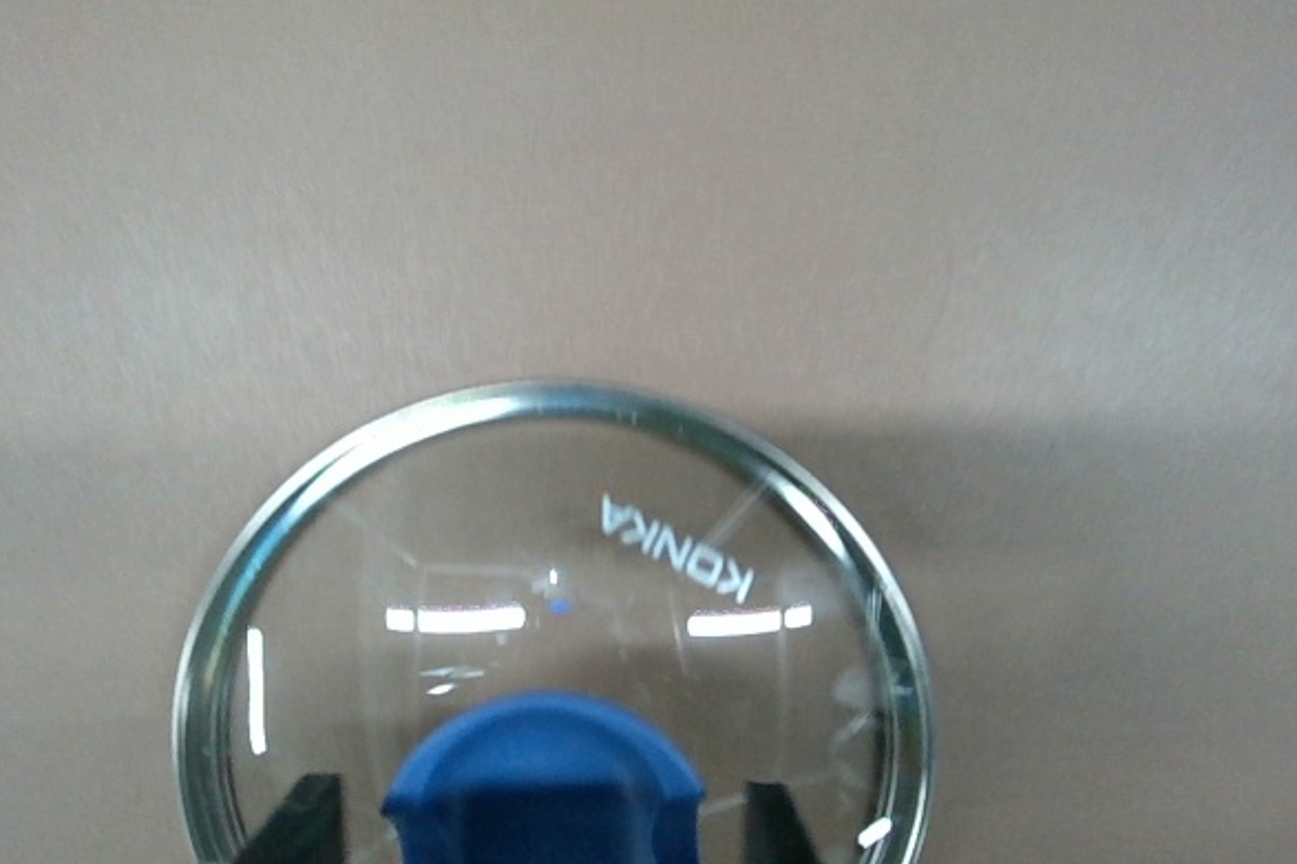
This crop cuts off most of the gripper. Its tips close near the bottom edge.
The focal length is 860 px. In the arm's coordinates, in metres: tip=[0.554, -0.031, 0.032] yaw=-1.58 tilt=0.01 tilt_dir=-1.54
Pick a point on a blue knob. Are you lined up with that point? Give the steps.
Blue knob: pixel (542, 812)
Going straight down, the gripper lands at: (543, 846)
Error right in the picture: about 0.002 m
Error up in the picture: about 0.016 m
Picture right, in the arm's axes = (cos(yaw), sin(yaw)) = (cos(-1.58), sin(-1.58)) = (-0.009, -1.000)
Picture up, in the arm's axes = (-sin(yaw), cos(yaw)) = (1.000, -0.009)
Move = error right * picture right + error up * picture up = 0.002 * (-0.009, -1.000) + 0.016 * (1.000, -0.009) = (0.016, -0.002) m
Target = tip + move = (0.554, -0.031) + (0.016, -0.002) = (0.570, -0.033) m
Length of the move = sqrt(0.016^2 + (-0.002)^2) = 0.016 m
Lined up (within 0.02 m)? 0.016 < 0.02, so yes
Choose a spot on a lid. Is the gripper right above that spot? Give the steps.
Lid: pixel (606, 546)
Going straight down, the gripper lands at: (543, 846)
Error right in the picture: about 0.015 m
Error up in the picture: about 0.054 m
Picture right, in the arm's axes = (cos(yaw), sin(yaw)) = (cos(-1.58), sin(-1.58)) = (-0.009, -1.000)
Picture up, in the arm's axes = (-sin(yaw), cos(yaw)) = (1.000, -0.009)
Move = error right * picture right + error up * picture up = 0.015 * (-0.009, -1.000) + 0.054 * (1.000, -0.009) = (0.054, -0.015) m
Target = tip + move = (0.554, -0.031) + (0.054, -0.015) = (0.608, -0.046) m
Length of the move = sqrt(0.054^2 + (-0.015)^2) = 0.056 m
Lined up (within 0.02 m)? 0.056 >= 0.02, so no
